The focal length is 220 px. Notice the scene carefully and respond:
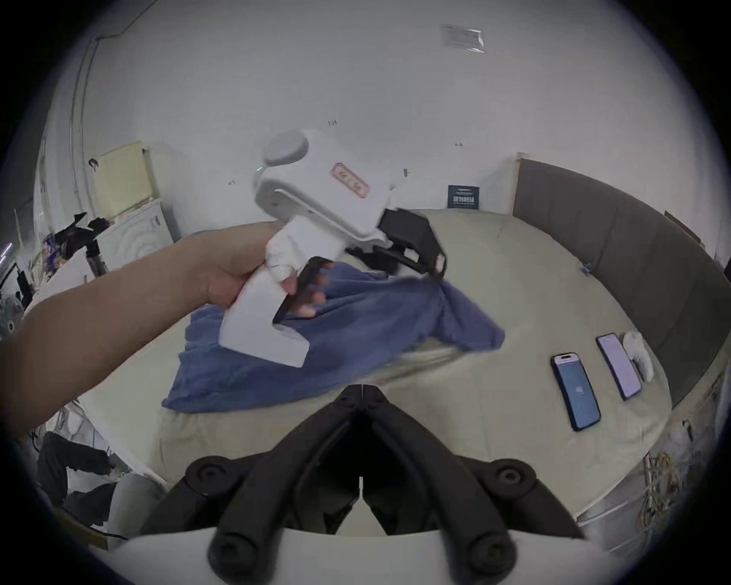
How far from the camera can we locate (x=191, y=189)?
1015 millimetres

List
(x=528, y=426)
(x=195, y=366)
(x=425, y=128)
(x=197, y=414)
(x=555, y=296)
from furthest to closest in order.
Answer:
(x=425, y=128) > (x=555, y=296) > (x=195, y=366) > (x=197, y=414) > (x=528, y=426)

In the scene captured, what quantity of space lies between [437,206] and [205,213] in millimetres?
1438

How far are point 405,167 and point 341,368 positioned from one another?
0.990 m

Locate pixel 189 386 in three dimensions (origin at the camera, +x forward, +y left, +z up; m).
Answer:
(0.283, 0.318, -0.169)

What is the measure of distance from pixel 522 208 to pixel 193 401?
1.324 metres

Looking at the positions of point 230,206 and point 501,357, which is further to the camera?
point 230,206

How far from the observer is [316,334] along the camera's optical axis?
0.360m

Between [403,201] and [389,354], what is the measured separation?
92.0 cm

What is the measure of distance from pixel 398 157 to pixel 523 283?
82.1cm

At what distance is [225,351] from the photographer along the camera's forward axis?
34.5cm

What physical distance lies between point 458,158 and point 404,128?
1.006 ft

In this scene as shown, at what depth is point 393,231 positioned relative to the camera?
0.202 meters

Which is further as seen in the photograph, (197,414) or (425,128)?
(425,128)

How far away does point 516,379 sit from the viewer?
27.6cm

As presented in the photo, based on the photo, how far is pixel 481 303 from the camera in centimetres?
41.8

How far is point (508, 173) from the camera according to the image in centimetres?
86.9

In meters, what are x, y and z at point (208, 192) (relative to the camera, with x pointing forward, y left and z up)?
(1.031, 0.992, 0.632)

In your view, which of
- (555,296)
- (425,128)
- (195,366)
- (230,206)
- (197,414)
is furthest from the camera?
(230,206)

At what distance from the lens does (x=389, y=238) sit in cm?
20.6

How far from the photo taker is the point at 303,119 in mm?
809

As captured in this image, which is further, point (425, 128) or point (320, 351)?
point (425, 128)

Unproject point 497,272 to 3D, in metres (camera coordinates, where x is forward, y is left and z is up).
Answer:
(0.498, -0.346, 0.055)
